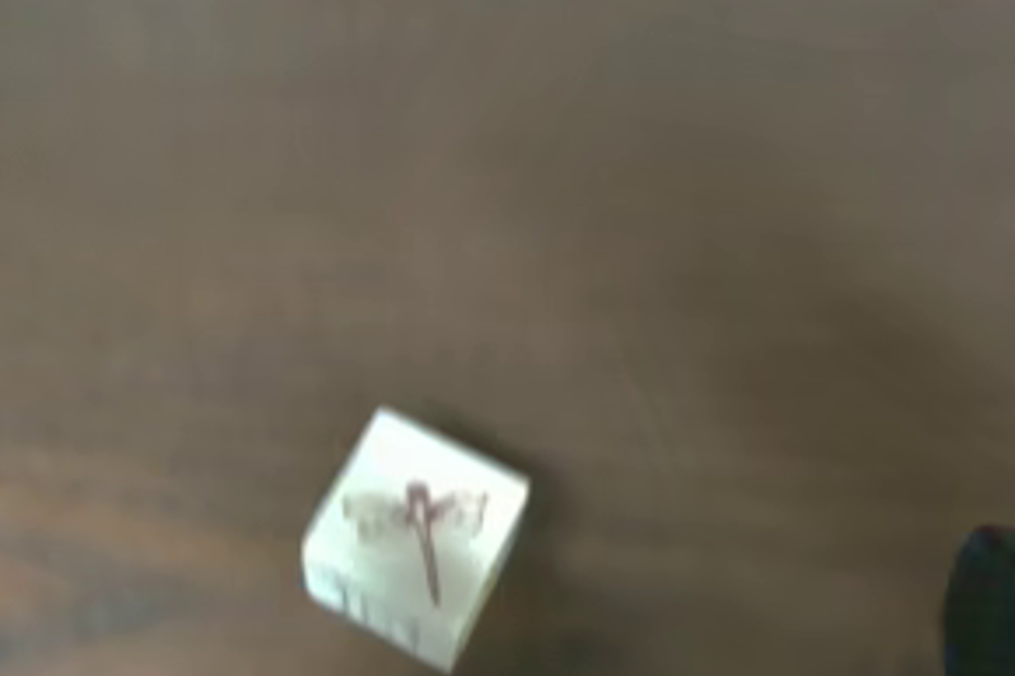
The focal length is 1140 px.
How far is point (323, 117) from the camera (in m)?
0.287
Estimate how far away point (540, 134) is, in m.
0.284
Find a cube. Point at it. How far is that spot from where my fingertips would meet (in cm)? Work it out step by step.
Where the fingertips would meet: pixel (372, 622), depth: about 9.5 cm
Cube: pixel (411, 530), depth: about 19.6 cm
Forward = object depth - fingertip depth = 19.6 - 9.5 = 10.1 cm
Right of the fingertips: about 0.6 cm
Down from the fingertips: about 2.1 cm
Straight-line distance = sqrt(forward^2 + right^2 + down^2) = sqrt(10.1^2 + 0.6^2 + 2.1^2) = 10.3 cm
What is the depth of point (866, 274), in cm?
26.1
